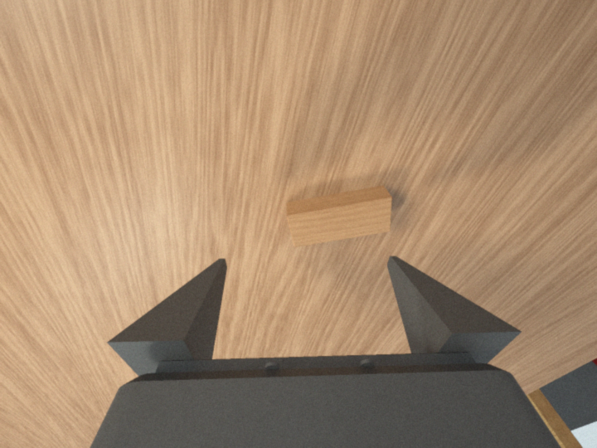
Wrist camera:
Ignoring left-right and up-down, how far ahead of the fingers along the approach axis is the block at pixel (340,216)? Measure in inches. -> 1.0in
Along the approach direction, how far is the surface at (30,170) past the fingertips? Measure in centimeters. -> 4.1cm
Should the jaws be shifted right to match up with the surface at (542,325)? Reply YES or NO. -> YES
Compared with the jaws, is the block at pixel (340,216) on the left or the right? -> right
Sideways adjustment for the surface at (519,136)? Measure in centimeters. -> 12.8cm right
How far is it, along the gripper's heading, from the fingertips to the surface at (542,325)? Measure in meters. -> 0.040m
